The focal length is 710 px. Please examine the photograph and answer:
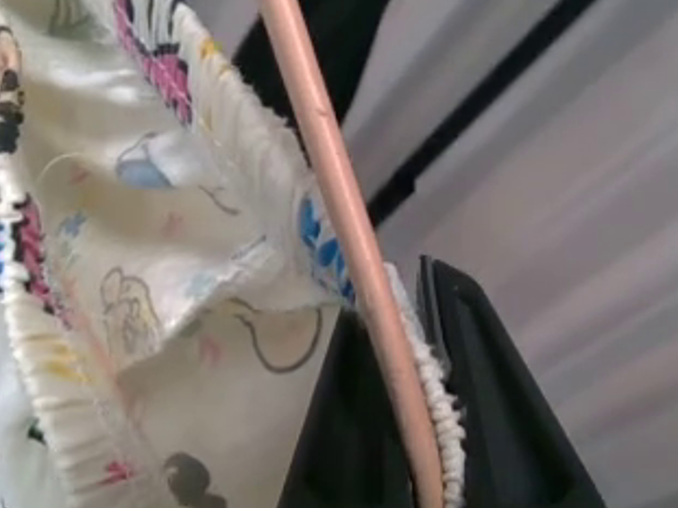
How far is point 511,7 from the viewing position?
1.114 meters

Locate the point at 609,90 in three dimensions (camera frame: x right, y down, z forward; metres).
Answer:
(0.423, -0.254, 1.116)

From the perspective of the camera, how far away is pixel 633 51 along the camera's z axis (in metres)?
1.074

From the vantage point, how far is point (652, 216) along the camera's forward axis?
118.7cm

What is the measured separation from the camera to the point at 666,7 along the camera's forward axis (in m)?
1.021

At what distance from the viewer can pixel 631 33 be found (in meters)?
1.064

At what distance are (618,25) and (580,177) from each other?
0.252m

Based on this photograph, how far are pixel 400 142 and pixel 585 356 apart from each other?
576 mm

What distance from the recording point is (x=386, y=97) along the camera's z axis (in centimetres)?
129.3

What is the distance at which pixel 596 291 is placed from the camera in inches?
51.70

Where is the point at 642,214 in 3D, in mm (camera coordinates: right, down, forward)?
(513, -65, 1193)

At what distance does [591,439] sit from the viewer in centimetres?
152.7

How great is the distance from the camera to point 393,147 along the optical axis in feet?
4.286

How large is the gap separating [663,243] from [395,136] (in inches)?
19.78

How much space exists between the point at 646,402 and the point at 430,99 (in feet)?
2.460

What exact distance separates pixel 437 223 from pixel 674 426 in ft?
2.099

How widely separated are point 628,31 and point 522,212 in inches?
14.10

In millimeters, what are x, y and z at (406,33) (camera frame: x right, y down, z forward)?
(115, -372, 1225)
